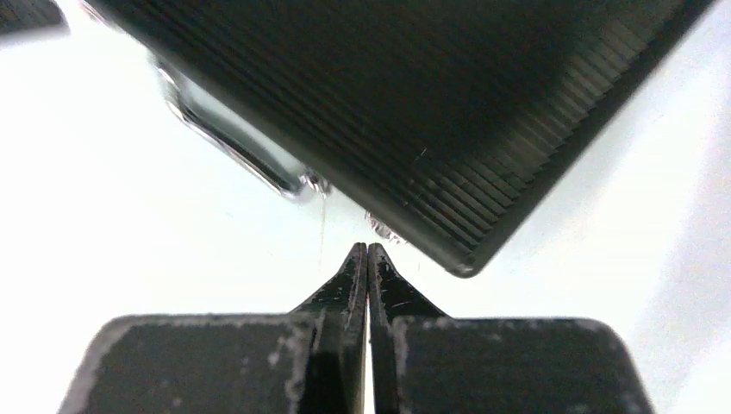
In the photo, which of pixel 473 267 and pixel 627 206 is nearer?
pixel 473 267

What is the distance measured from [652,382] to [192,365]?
1.098ft

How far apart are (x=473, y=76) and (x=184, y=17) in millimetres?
134

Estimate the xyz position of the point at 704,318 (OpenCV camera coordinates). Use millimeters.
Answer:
(229, 76, 250)

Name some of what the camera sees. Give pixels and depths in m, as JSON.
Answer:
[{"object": "case", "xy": [415, 103], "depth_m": 0.170}, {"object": "silver fitting", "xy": [233, 142], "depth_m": 0.240}]

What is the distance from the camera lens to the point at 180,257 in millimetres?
260

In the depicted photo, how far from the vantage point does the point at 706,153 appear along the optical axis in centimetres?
22.8

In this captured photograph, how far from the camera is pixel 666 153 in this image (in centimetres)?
23.0

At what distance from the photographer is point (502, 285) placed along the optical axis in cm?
25.2

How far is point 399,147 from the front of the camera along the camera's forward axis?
0.569 ft

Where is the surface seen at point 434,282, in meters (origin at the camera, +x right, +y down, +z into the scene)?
(0.045, 0.051, 0.254)

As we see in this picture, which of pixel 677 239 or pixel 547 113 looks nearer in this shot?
pixel 547 113

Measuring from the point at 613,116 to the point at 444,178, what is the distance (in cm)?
8.3

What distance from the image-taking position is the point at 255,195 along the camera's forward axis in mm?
248

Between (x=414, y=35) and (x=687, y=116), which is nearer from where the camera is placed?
(x=414, y=35)

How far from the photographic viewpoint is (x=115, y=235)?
259 mm

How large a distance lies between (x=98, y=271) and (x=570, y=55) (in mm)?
323

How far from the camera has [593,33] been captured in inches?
6.30
